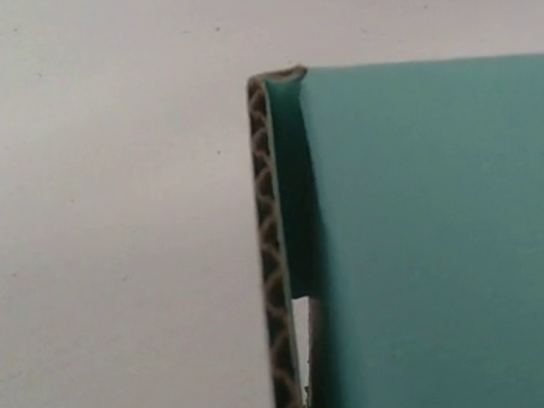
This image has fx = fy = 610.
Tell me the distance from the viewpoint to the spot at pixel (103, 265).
Roughly 15.7 cm.
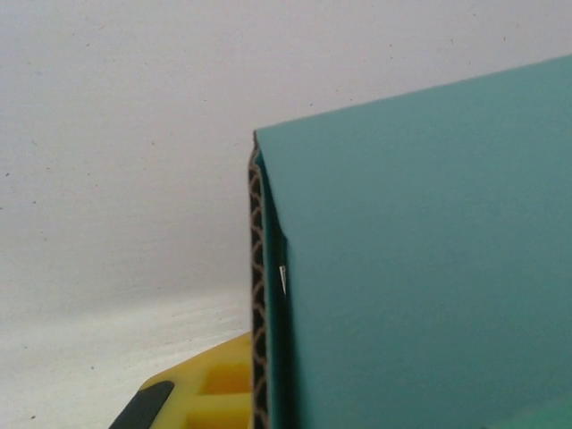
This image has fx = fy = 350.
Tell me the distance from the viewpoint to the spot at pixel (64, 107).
Roughly 12.5 cm.
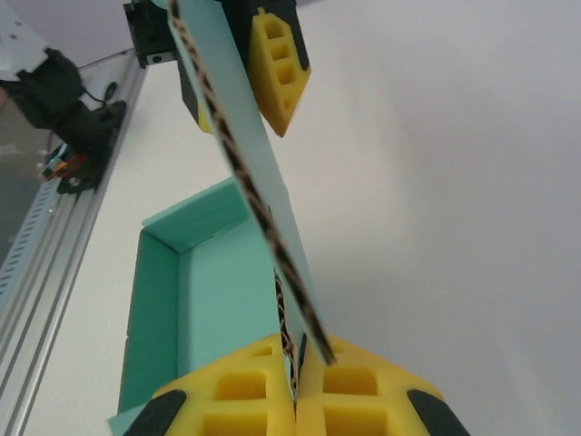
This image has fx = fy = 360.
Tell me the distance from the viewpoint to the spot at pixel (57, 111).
Roughly 47.5 cm.
